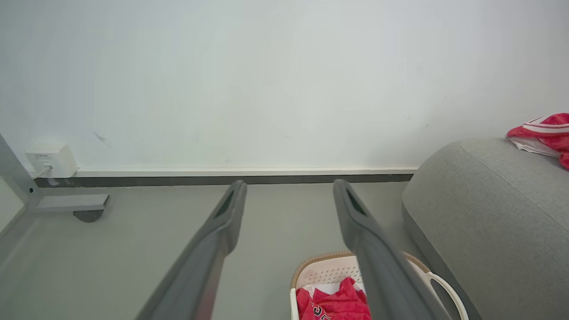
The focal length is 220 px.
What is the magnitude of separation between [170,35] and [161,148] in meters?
0.322

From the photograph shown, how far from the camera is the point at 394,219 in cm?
74.1

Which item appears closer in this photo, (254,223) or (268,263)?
(268,263)

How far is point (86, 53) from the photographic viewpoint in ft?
1.583

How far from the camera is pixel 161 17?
0.465 metres

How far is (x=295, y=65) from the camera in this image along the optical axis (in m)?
0.572

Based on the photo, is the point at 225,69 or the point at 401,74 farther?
the point at 401,74

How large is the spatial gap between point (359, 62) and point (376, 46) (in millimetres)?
56

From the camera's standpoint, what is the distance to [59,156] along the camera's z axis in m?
0.584

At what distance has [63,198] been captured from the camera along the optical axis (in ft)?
1.843

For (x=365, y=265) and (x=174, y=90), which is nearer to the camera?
(x=365, y=265)

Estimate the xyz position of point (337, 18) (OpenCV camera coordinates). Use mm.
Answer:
(128, -364, 518)

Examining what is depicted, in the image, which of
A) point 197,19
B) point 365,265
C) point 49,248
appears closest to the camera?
point 365,265

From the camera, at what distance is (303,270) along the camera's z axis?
415mm

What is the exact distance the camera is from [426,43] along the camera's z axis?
584 millimetres

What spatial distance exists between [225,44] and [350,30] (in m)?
0.312

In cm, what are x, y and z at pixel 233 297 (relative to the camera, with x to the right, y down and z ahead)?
(-11.8, 29.7, 49.6)

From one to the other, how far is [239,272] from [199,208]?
25.1 cm

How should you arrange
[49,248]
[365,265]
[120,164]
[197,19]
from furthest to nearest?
[120,164] → [49,248] → [197,19] → [365,265]

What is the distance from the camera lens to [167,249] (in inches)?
22.47

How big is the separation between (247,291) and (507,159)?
2.112ft

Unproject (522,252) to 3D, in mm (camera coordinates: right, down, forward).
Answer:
(413, 145, 353)

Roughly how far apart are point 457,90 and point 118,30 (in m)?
0.959
